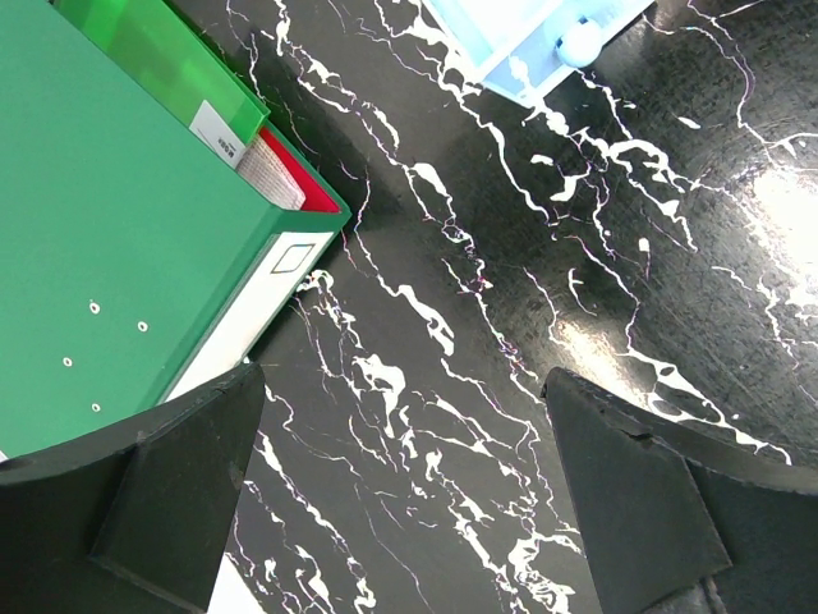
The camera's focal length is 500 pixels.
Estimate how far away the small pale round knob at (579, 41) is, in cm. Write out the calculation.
Actual span ≈ 1.7 cm
Opposite edges: (568, 30), (596, 58)
Span in the image = √((596 - 568)² + (58 - 30)²) = 40 px
Distance from the camera = focal length × actual span / span in the image = 500 × 1.7 / 40 = 21.2 cm
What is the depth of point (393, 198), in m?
0.303
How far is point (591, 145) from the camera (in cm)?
25.2
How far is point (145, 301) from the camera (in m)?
0.287
